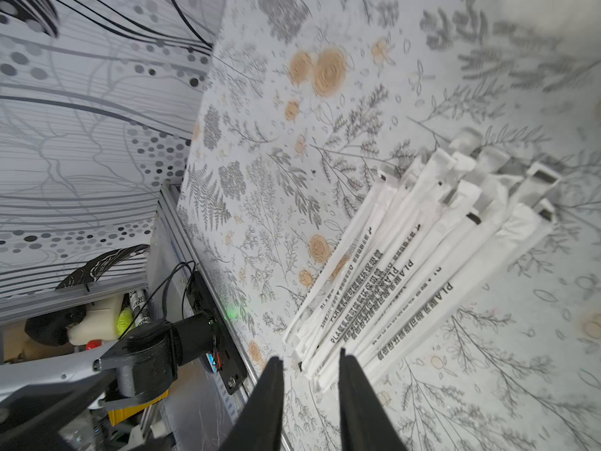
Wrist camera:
Is it the spot at (335,265) or the spot at (392,57) that's farther from the camera?
=> the spot at (335,265)
Estimate the distance between the camera and the spot at (30,376).
=> 0.341 m
Depth estimate for the spot at (541,217), please.
=> 0.137 m
0.4 m: is the spot at (449,25) farther than that from the camera? (yes/no)
=> no
What distance separates the spot at (146,138) from the camera?
=> 0.490 m
